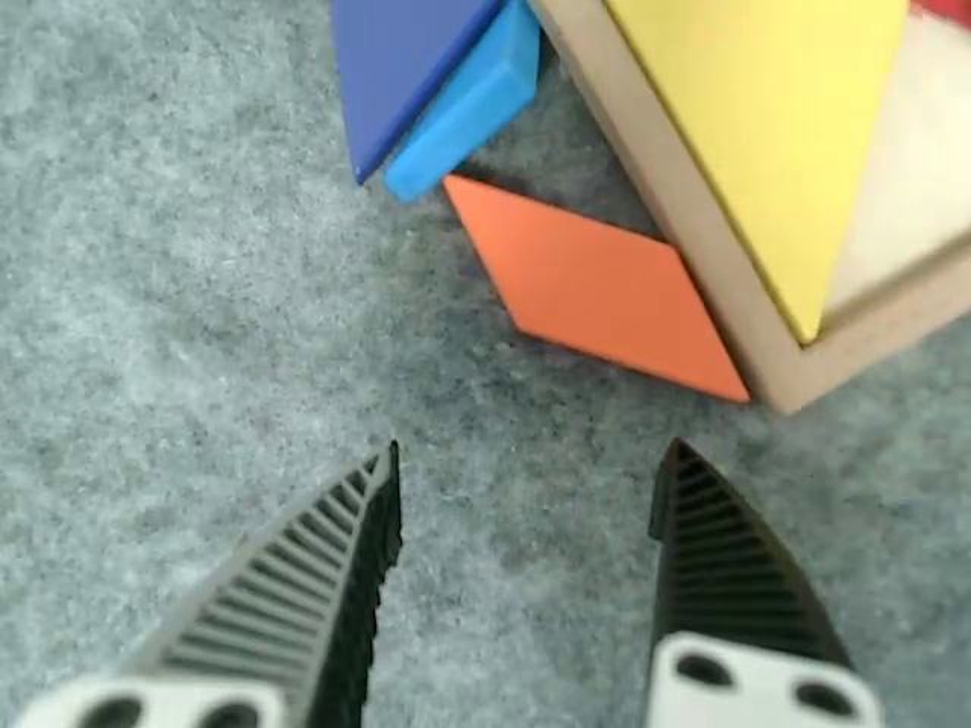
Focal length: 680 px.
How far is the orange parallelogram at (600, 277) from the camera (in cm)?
13.5
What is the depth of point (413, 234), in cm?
14.6
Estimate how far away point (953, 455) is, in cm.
14.6
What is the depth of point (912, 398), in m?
0.146
